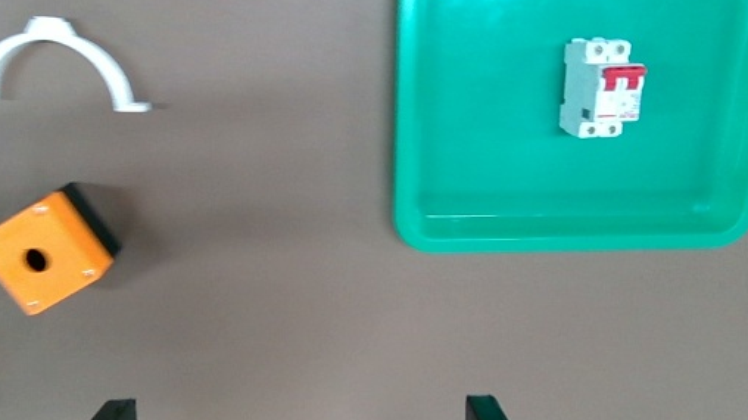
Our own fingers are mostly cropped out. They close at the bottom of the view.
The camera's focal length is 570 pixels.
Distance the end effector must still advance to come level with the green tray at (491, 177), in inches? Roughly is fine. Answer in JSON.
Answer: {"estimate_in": 14}
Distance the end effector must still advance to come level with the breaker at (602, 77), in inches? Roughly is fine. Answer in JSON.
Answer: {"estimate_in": 11}
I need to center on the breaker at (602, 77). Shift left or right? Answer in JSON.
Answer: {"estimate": "right"}
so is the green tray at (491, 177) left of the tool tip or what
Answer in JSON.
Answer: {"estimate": false}
